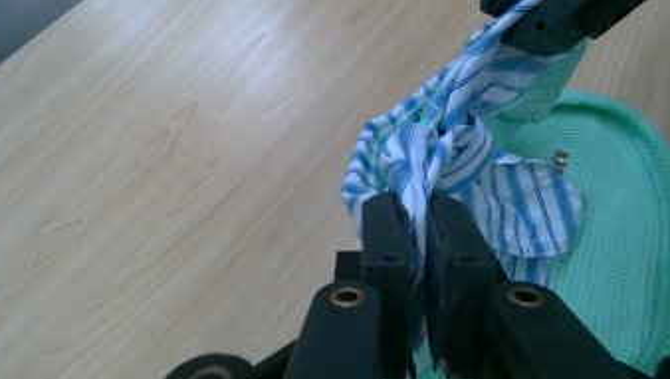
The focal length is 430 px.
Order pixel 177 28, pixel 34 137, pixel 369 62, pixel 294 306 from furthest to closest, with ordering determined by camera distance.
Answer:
pixel 177 28 > pixel 34 137 > pixel 369 62 > pixel 294 306

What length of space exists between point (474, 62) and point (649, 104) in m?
0.17

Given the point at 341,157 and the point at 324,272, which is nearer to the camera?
the point at 324,272

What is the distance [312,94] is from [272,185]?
68mm

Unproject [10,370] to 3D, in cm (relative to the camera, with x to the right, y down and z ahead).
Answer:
(-15.6, 8.8, 21.6)

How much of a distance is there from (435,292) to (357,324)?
2.5cm

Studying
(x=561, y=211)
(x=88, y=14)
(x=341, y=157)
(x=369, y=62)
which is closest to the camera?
(x=561, y=211)

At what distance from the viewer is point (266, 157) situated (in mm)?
253

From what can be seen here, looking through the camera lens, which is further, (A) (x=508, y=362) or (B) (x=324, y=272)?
(B) (x=324, y=272)

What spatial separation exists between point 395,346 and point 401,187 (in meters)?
0.04

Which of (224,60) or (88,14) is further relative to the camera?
(88,14)

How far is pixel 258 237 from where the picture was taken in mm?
225

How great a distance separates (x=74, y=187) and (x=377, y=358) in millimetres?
270

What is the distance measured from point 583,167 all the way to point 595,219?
0.03m

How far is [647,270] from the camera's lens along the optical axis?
17.2 centimetres

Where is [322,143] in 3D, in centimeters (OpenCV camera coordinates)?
(-0.7, -2.6, 24.9)

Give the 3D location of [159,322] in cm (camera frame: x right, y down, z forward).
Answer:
(-8.4, 6.4, 21.2)

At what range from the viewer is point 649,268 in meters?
0.17

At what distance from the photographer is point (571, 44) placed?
0.12 meters

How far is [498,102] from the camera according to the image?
126mm

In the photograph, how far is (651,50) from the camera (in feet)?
0.77

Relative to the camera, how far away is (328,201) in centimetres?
22.8

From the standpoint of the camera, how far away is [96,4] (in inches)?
14.92
